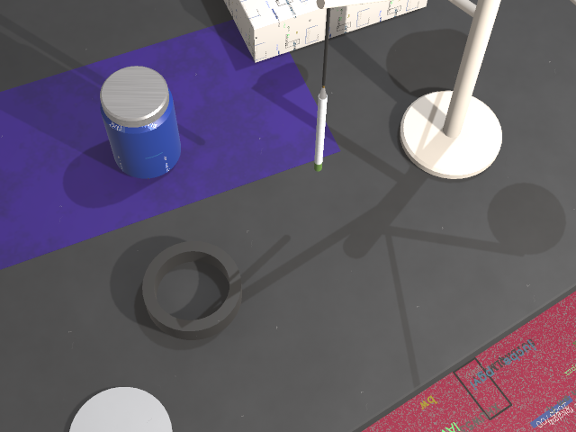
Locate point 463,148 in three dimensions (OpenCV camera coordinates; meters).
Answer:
(0.194, -0.074, 1.016)

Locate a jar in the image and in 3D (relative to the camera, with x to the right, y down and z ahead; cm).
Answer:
[140,121], at (-14.6, -9.4, 91.5)

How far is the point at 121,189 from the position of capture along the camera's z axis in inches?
39.51

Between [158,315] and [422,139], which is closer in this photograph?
[158,315]

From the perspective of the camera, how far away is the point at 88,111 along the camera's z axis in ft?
3.454

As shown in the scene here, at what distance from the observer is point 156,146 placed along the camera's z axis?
0.955 m

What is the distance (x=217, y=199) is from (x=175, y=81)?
0.547ft

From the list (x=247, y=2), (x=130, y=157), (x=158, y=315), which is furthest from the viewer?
(x=247, y=2)

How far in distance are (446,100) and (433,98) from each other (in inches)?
0.61

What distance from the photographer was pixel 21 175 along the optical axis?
3.316 feet

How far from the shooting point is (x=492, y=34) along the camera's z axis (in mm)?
1111

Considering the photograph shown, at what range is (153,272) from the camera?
0.930 m

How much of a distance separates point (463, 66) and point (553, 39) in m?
0.247

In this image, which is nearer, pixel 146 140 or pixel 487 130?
pixel 146 140

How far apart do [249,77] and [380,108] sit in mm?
157

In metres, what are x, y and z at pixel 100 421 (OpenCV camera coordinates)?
(-0.179, 0.196, 0.877)

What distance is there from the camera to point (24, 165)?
1018 mm

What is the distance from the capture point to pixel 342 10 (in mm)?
1070
